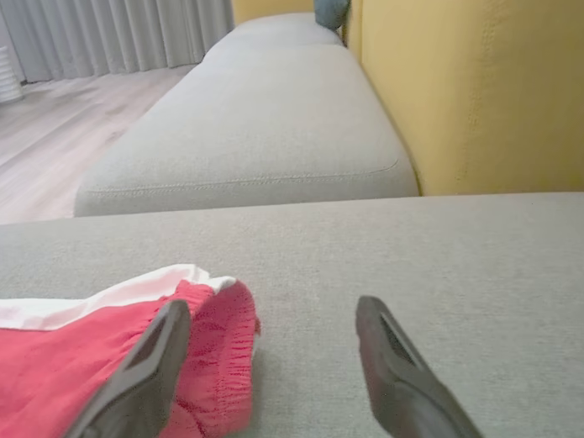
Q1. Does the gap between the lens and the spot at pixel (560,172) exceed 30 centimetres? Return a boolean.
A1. True

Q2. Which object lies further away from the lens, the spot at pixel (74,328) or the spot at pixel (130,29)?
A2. The spot at pixel (130,29)

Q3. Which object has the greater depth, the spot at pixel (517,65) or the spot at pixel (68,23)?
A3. The spot at pixel (68,23)

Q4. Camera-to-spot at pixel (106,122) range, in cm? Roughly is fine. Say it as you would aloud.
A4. Two hundred thirty-three centimetres

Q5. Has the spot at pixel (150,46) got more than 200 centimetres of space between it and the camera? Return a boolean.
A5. True

